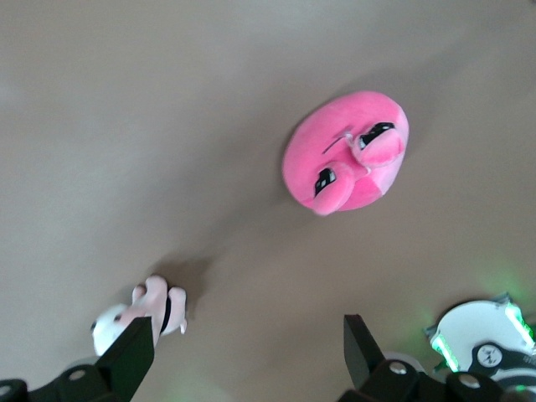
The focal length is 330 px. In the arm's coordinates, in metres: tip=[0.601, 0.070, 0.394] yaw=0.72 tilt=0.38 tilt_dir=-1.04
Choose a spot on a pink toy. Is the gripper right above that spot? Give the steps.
Pink toy: pixel (345, 152)
Where the gripper would land: (278, 123)
Error right in the image ≈ 0.085 m
Error up in the image ≈ 0.001 m
Image right, in the arm's axes = (cos(yaw), sin(yaw)) = (cos(0.72), sin(0.72)) = (0.752, 0.659)
Image up, in the arm's axes = (-sin(yaw), cos(yaw)) = (-0.659, 0.752)
Move = error right × image right + error up × image up = 0.085 × (0.752, 0.659) + 0.001 × (-0.659, 0.752) = (0.063, 0.057) m
New position = tip + move = (0.601, 0.070) + (0.063, 0.057) = (0.664, 0.127) m
Length of the move = √(0.063² + 0.057²) = 0.085 m
Lined up (within 0.02 m)? 0.085 ≥ 0.02, so no
